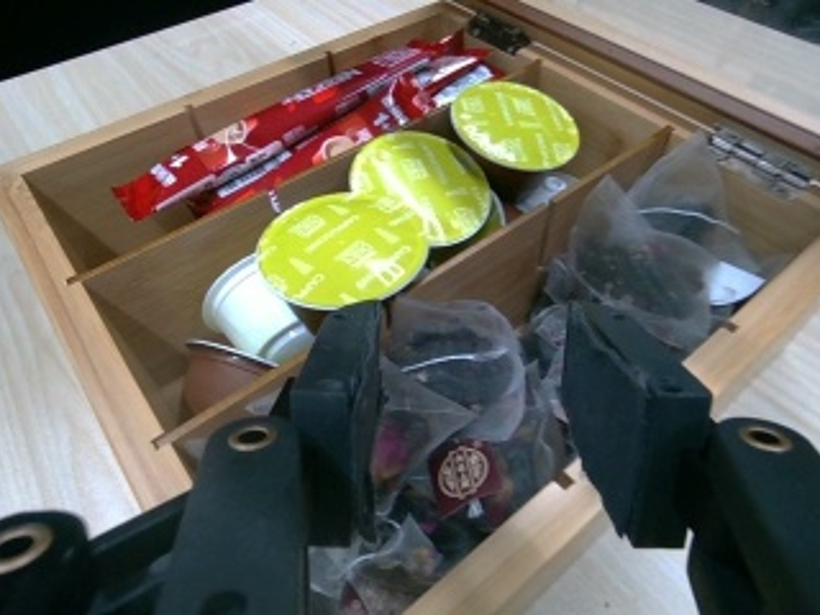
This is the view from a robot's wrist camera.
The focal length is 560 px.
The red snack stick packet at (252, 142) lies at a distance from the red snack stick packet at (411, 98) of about 6.7 centimeters.
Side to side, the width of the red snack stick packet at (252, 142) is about 1.8 centimeters.
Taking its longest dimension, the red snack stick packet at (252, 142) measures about 14.3 centimeters.
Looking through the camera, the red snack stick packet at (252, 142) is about 21.4 centimeters away.
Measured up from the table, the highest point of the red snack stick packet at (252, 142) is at 8.1 centimeters.
